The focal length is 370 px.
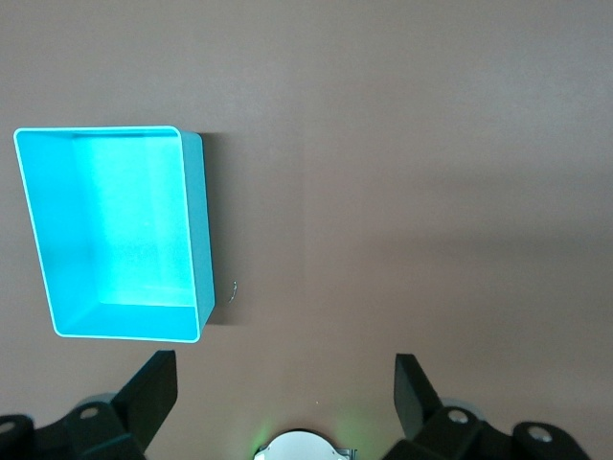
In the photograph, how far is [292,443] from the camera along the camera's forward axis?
27.33 inches

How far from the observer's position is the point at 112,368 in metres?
0.72

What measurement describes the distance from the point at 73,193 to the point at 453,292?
2.157 ft

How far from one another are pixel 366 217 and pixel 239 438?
0.51 m

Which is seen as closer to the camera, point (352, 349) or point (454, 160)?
point (454, 160)

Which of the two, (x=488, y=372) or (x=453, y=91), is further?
(x=488, y=372)

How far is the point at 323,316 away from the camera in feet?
2.13

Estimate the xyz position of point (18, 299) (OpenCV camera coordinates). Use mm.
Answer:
(-547, 123, 692)

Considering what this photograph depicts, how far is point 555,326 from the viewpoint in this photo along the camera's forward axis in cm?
61.9

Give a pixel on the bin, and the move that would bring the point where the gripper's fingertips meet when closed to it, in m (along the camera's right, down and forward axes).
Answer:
(196, 231), offset (-0.160, -0.066, 0.396)

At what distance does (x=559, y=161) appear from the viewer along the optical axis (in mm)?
550

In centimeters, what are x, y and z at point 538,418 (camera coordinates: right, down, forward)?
(41.6, 33.4, 66.8)

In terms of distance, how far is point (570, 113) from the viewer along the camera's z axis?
0.53 m

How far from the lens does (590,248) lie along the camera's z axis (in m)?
0.58

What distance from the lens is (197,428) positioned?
2.421 ft

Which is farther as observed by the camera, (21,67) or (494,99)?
(21,67)

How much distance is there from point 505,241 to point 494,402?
30.6cm

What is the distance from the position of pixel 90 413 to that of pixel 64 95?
25.19 inches
